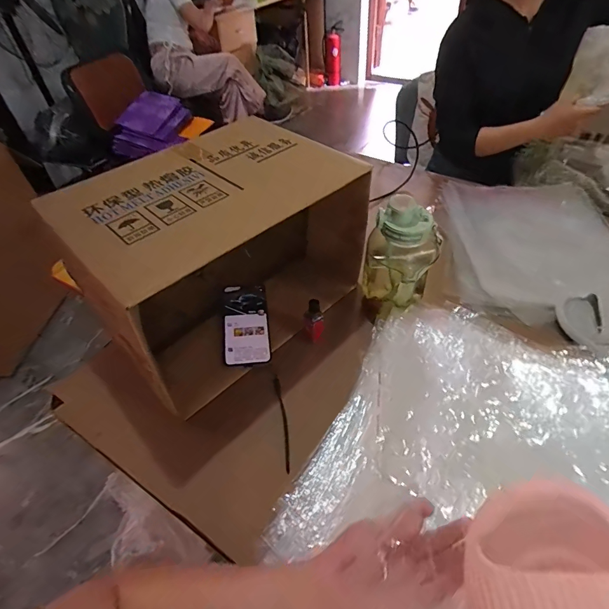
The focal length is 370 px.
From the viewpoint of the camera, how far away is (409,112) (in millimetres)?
1350

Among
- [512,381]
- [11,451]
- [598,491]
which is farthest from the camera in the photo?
[11,451]

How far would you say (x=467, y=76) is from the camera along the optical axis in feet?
3.298

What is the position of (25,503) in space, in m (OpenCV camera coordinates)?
(-0.825, 0.590, 1.109)

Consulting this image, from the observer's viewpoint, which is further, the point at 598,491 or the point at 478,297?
the point at 478,297

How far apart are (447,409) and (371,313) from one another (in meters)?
0.208

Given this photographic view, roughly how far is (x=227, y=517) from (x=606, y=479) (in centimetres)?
45.6

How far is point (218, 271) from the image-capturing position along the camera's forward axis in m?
0.598

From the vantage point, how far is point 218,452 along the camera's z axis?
0.515m

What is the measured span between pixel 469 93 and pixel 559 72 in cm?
22.9

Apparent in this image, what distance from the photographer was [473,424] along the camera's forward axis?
1.621ft

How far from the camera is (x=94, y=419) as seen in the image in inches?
21.18

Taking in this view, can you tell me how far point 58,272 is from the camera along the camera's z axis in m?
0.864

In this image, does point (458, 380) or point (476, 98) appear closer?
point (458, 380)

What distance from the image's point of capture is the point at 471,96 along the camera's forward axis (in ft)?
3.373

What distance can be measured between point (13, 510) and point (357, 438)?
121.3 cm

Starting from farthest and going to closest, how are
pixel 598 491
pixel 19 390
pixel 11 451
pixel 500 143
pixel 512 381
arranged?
pixel 19 390 > pixel 11 451 > pixel 500 143 > pixel 512 381 > pixel 598 491

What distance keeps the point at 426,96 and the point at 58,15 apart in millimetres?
1490

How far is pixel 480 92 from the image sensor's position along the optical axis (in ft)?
3.324

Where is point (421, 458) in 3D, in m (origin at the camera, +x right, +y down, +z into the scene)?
(0.147, 0.192, 0.469)

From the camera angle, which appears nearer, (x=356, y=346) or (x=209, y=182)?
(x=209, y=182)

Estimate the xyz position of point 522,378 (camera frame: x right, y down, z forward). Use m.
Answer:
(0.303, 0.103, 0.521)

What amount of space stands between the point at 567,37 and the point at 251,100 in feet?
5.928
